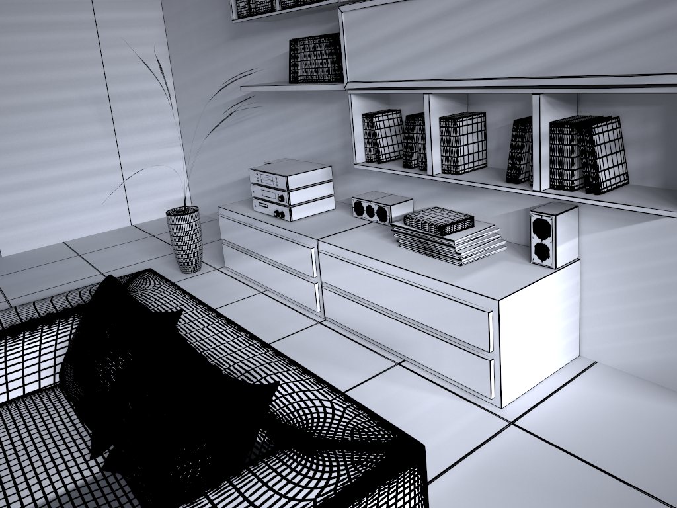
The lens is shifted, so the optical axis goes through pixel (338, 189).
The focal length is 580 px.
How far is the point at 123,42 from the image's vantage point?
5.12 metres

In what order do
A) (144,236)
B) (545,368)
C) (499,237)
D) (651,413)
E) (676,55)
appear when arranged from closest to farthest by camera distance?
(676,55) → (651,413) → (545,368) → (499,237) → (144,236)

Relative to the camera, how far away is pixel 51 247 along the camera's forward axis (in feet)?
16.1

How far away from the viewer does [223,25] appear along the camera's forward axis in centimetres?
446

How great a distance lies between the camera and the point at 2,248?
15.6 feet

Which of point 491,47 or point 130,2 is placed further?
point 130,2

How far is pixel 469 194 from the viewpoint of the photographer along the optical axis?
2862mm

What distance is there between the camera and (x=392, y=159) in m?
3.05

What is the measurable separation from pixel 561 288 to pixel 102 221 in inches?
163

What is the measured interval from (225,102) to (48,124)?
4.97 ft

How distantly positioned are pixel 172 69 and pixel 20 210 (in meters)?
1.78

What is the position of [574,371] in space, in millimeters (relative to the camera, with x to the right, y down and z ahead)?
(989, 762, 2437)

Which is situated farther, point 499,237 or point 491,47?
point 499,237

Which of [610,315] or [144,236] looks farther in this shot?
[144,236]

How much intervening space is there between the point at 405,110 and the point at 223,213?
1.49 m

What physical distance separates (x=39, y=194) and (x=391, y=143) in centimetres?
333

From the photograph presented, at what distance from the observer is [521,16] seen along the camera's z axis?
6.88ft

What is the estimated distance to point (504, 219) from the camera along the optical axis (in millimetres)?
2727

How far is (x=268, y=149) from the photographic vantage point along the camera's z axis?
14.1ft

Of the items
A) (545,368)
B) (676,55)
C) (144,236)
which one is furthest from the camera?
(144,236)

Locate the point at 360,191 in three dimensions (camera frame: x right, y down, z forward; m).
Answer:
(0.13, 0.01, 3.54)

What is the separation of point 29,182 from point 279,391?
4.14 meters

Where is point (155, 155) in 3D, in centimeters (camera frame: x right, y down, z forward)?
(-171, -32, 542)
